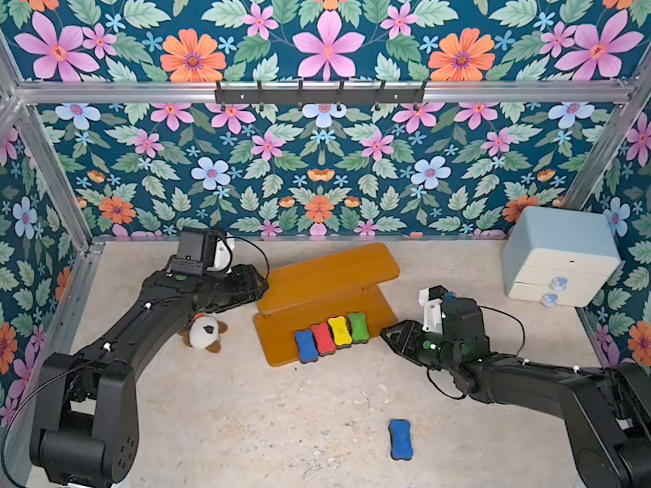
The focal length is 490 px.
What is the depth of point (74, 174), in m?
1.12
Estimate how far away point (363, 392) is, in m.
0.97
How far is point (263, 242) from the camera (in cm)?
125.0
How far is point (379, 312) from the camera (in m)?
1.08
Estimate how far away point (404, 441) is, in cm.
88.7
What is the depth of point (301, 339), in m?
1.01
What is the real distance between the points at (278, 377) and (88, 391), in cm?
50.2
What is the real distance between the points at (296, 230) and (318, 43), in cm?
47.2
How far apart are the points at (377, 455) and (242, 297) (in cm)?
37.6
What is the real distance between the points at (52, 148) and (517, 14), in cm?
95.5
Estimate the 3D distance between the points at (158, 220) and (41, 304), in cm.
33.2
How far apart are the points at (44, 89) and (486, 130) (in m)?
0.90
